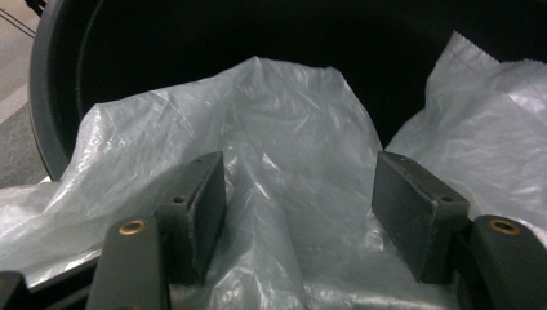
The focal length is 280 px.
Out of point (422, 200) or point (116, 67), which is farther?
point (116, 67)

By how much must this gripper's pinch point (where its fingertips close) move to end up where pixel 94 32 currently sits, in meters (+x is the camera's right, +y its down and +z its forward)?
(-0.098, -0.068, 0.024)

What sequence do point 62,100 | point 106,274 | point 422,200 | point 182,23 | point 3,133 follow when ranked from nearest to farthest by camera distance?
point 106,274 < point 422,200 < point 62,100 < point 182,23 < point 3,133

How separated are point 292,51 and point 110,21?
0.432 feet

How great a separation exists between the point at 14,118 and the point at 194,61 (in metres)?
1.564

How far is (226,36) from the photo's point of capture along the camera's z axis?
206mm

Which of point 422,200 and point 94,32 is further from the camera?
point 94,32

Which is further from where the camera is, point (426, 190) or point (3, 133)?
point (3, 133)

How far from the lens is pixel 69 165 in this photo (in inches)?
3.21

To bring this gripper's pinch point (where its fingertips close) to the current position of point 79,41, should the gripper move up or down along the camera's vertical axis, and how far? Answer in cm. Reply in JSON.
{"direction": "up", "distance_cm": 6.1}

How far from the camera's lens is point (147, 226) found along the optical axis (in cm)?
6.5

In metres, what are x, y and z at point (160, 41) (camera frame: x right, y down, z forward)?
(-0.071, -0.070, 0.173)

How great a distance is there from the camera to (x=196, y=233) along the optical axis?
7.3 centimetres

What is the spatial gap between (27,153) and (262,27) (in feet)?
4.724

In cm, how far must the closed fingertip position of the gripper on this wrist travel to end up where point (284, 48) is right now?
14.7

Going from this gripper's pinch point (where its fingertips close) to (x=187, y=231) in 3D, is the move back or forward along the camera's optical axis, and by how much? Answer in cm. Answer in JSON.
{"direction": "back", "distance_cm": 4.3}

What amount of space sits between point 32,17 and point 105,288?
147.1 cm

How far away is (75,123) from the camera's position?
0.356 feet

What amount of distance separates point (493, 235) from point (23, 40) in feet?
5.399

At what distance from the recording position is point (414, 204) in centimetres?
7.9

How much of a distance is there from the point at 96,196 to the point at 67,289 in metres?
0.028

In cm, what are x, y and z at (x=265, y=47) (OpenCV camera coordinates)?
(-0.7, -8.6, 22.2)

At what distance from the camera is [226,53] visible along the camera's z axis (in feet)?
0.692

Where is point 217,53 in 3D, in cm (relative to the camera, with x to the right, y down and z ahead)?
(-4.2, -7.5, 20.7)

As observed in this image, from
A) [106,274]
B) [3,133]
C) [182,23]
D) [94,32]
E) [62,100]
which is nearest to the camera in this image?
[106,274]

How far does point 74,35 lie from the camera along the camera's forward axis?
129mm

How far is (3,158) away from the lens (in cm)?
119.3
